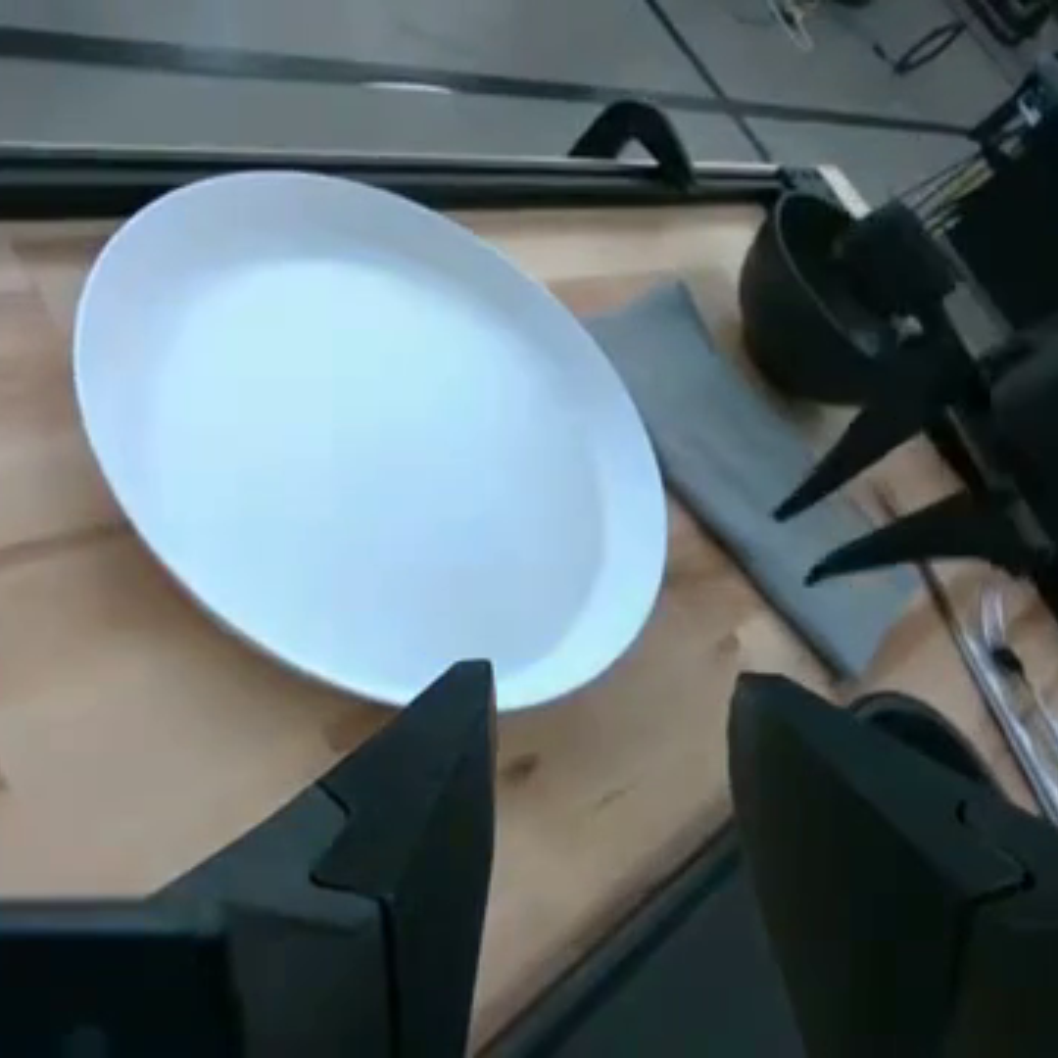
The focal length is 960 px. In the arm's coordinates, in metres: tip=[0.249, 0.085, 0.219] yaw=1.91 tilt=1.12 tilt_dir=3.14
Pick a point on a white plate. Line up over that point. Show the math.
White plate: at (365, 430)
Where the gripper would land: (99, 1030)
Error right in the image ~ 0.044 m
Error up in the image ~ 0.240 m
Image right, in the arm's axes = (cos(yaw), sin(yaw)) = (cos(1.91), sin(1.91)) = (-0.333, 0.943)
Image up, in the arm's axes = (-sin(yaw), cos(yaw)) = (-0.943, -0.333)
Move = error right * image right + error up * image up = 0.044 * (-0.333, 0.943) + 0.240 * (-0.943, -0.333) = (-0.241, -0.038) m
New position = tip + move = (0.249, 0.085) + (-0.241, -0.038) = (0.008, 0.047) m
Length of the move = sqrt((-0.241)**2 + (-0.038)**2) = 0.244 m
Lined up already (within 0.02 m)? 0.244 >= 0.02, so no
